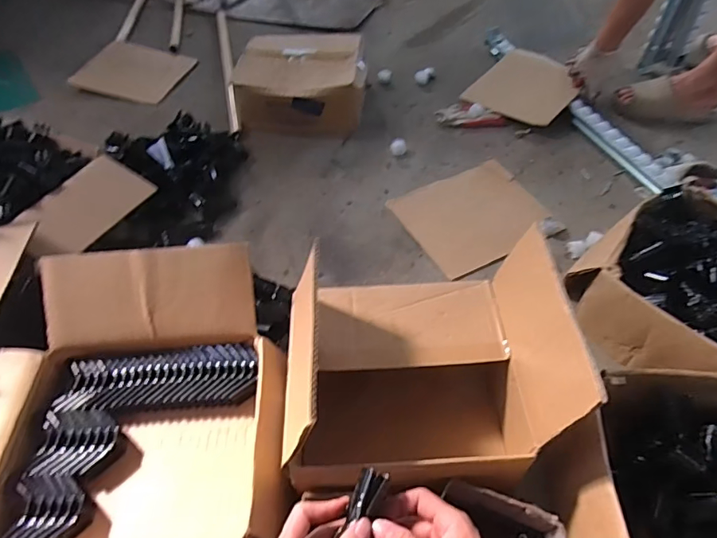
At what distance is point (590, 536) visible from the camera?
573 millimetres

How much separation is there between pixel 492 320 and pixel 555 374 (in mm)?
156

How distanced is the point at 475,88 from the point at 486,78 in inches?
1.91

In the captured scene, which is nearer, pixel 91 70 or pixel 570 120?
pixel 570 120

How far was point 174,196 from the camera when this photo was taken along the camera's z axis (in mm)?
1078

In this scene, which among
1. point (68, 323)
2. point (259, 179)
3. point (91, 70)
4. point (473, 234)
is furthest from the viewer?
point (91, 70)

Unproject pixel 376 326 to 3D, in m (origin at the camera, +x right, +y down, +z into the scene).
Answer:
(0.026, 0.086, 0.715)

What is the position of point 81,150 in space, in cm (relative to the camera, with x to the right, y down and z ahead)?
(-57.9, -24.9, 99.9)

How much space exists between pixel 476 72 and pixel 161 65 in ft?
3.075

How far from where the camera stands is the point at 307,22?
65.16 inches

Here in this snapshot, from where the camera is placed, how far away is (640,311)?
74.5 centimetres

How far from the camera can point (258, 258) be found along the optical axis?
990mm

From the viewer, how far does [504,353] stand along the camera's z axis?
679 millimetres

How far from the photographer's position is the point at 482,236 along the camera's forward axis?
0.997m

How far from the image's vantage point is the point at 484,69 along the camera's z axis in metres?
1.394

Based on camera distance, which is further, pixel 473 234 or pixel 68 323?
pixel 473 234

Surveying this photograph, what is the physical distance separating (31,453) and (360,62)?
1.111 metres

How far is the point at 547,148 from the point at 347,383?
80.6cm

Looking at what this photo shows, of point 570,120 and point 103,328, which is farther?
point 570,120

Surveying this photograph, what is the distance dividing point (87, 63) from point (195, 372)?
1.270 m

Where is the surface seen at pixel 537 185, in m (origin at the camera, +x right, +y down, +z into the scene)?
(0.421, -0.197, 1.124)

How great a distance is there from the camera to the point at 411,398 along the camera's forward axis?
0.763 m

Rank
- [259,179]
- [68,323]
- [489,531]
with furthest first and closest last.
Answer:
[259,179], [68,323], [489,531]
